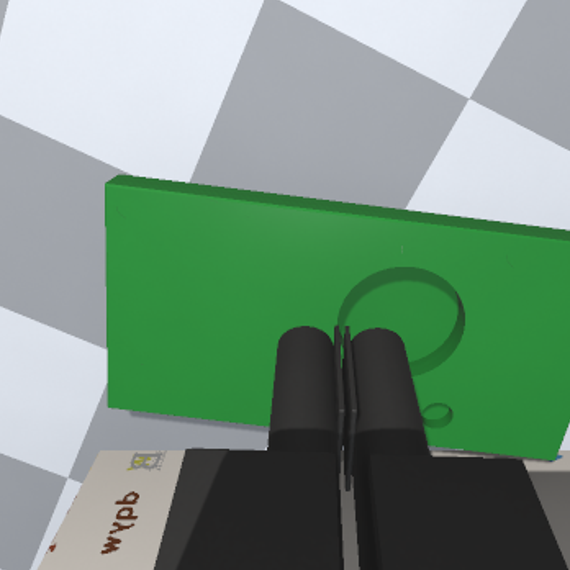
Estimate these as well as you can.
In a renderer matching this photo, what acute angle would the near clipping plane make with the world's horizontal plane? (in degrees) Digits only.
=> 26
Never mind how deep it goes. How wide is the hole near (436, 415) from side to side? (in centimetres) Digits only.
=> 0.8
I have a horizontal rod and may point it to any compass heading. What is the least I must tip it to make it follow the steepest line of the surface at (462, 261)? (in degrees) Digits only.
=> 0
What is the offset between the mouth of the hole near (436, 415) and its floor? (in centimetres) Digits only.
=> 0.4
